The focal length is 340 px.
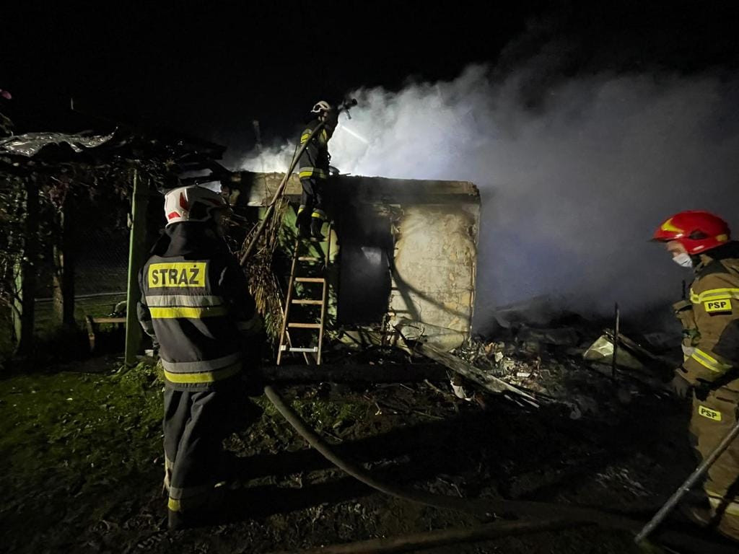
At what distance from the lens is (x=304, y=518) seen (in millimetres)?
2564

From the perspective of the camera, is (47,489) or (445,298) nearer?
(47,489)

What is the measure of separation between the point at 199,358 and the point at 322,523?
1.51m

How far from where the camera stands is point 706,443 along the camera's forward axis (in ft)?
8.47

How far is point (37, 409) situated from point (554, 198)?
41.3ft

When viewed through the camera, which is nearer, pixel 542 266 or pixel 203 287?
pixel 203 287

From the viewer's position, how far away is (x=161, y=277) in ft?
7.60

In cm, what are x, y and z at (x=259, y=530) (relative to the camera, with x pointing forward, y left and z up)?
(242, 78, -179)

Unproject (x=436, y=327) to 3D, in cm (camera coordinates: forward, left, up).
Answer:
(643, -125, -94)

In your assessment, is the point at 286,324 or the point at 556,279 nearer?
the point at 286,324

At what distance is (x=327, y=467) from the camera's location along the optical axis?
10.4 feet

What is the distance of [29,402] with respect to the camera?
408cm

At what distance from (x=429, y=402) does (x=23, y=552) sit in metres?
3.81

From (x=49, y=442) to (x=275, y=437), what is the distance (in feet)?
7.08

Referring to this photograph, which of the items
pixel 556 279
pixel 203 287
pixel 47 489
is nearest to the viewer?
pixel 203 287

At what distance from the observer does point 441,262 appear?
6.36 metres

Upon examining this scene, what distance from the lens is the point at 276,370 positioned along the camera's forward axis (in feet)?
15.3

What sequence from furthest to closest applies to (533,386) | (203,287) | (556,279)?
(556,279), (533,386), (203,287)

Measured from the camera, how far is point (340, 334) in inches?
248

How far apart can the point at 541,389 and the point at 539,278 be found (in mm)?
6454

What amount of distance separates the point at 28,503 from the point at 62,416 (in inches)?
59.7

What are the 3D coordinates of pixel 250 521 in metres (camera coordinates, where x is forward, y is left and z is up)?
(2.49, 0.87, -1.78)

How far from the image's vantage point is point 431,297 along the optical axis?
21.0 ft
